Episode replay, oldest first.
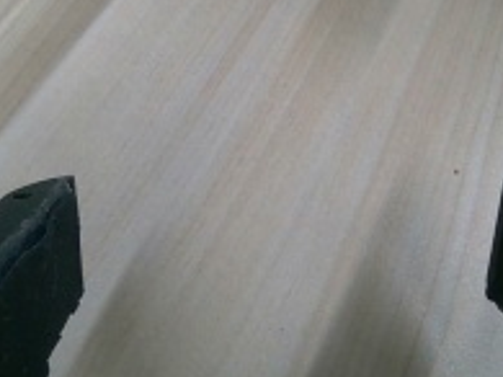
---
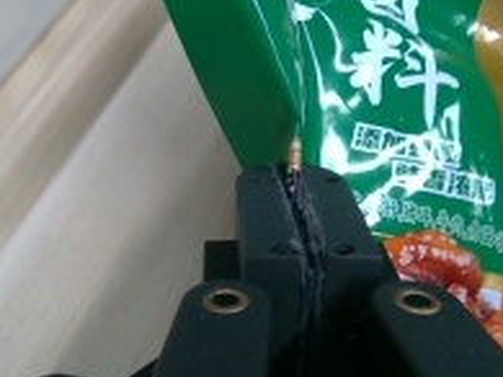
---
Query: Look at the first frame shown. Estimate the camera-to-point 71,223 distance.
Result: around 8.5 centimeters
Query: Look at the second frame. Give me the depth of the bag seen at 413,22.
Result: around 14.0 centimeters
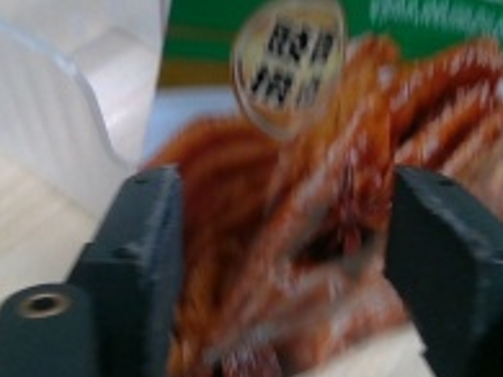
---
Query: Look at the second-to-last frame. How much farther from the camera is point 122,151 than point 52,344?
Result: around 2.8 centimeters
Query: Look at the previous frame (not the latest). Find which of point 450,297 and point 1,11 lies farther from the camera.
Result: point 1,11
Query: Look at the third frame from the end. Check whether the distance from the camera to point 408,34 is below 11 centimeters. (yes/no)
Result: no
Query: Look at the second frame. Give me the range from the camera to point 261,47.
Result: around 10.9 centimeters
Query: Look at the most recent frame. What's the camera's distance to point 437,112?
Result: around 15.0 centimeters
